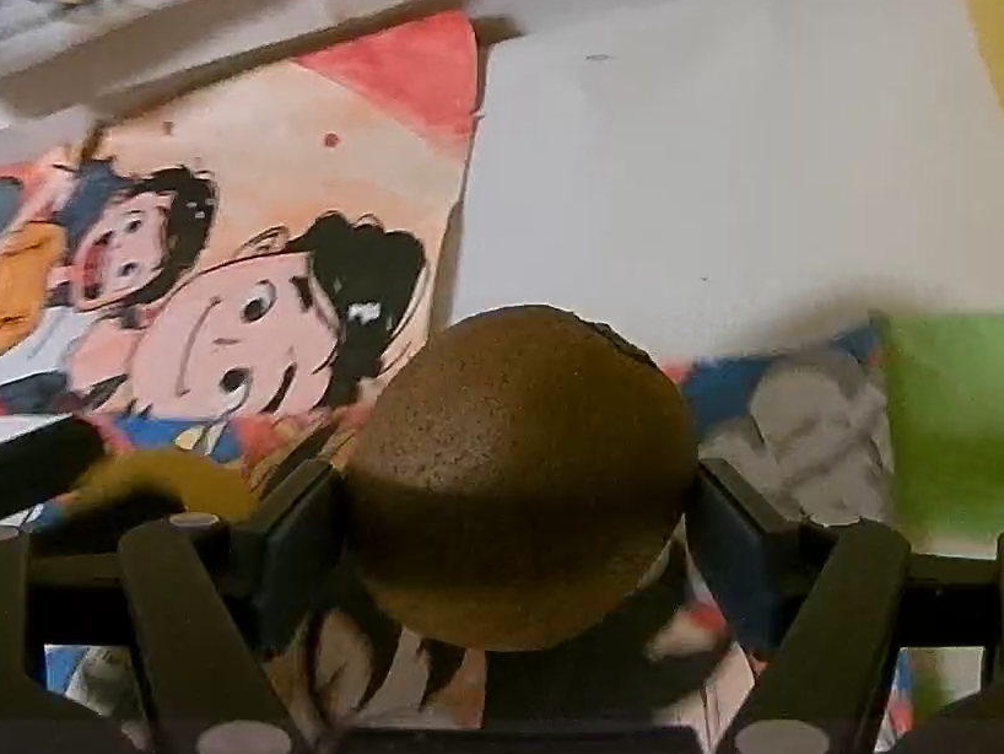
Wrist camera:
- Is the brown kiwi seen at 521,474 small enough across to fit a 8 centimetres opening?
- Yes.
